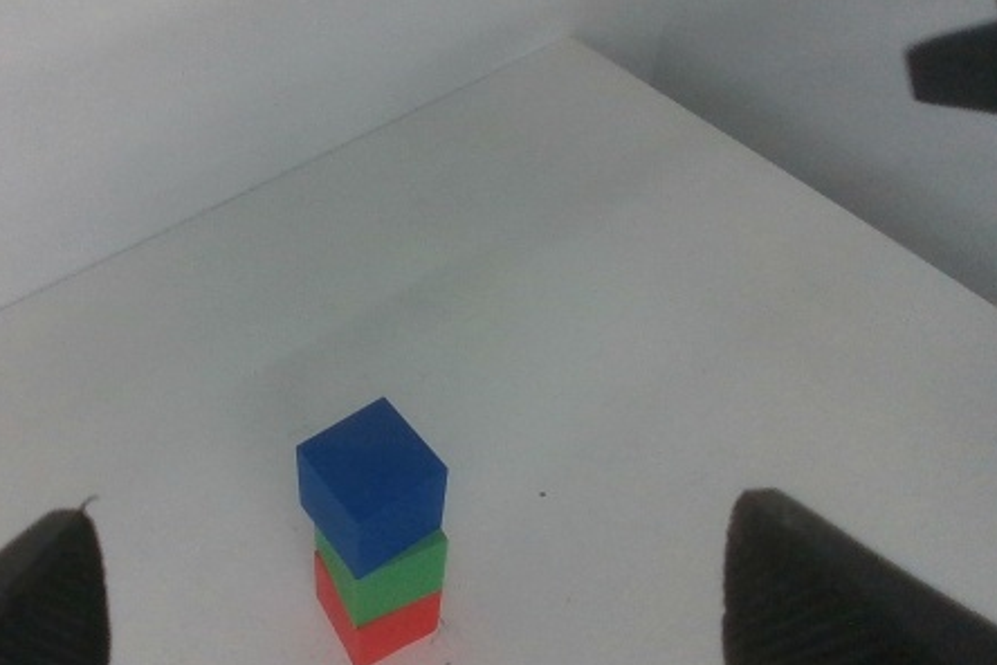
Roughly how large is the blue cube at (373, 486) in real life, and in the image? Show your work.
Real span ≈ 6.5 cm
Edges: (335, 427), (411, 544)
Span in the image = √((411 − 335)² + (544 − 427)²) = 140 px
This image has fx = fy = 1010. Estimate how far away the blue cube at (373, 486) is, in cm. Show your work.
Depth = focal length × real span / span in the image = 1010 × 6.5 / 140 = 46.9 cm
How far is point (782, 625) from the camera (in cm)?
10.3
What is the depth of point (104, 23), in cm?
63.0
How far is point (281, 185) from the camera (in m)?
0.80
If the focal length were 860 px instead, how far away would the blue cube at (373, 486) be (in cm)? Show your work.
Depth = focal length × real span / span in the image = 860 × 6.5 / 140 = 39.9 cm
